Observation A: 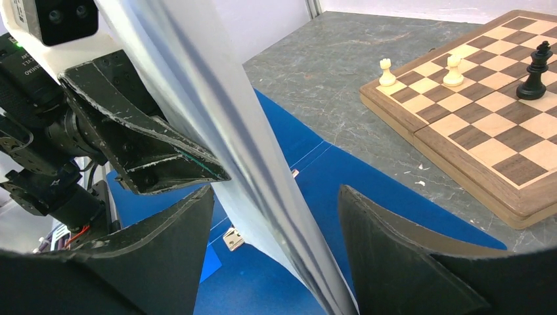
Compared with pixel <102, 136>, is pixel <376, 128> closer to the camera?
no
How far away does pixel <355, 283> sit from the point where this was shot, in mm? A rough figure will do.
117 mm
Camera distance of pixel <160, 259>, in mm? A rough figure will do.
83 mm
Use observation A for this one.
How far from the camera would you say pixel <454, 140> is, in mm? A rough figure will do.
322 mm
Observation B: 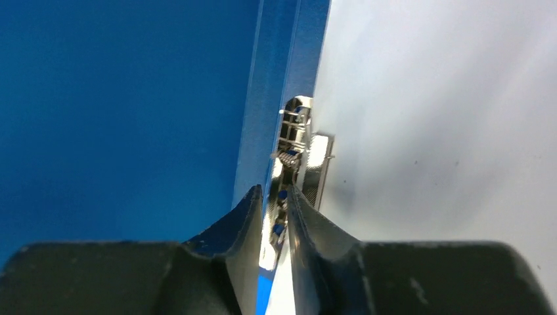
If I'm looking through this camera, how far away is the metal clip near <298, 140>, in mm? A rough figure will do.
149 mm
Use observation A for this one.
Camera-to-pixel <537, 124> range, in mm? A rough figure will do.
298 mm
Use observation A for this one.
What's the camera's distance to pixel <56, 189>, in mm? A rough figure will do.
426 mm
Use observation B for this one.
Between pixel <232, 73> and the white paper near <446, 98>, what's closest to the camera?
the white paper near <446, 98>
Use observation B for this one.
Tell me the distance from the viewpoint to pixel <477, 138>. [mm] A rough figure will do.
114 mm
